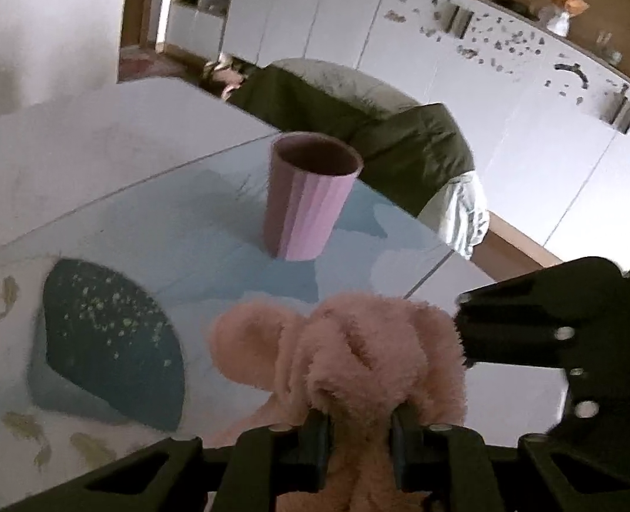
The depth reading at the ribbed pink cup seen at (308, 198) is 36.5cm.
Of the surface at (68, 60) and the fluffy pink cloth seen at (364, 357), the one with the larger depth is the surface at (68, 60).
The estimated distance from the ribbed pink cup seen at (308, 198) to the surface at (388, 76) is 191.3cm.
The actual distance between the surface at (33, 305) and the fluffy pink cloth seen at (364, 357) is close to 30.6cm.
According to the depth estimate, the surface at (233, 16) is 243.4cm from the camera.
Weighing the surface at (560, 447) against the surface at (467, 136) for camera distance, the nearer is the surface at (560, 447).
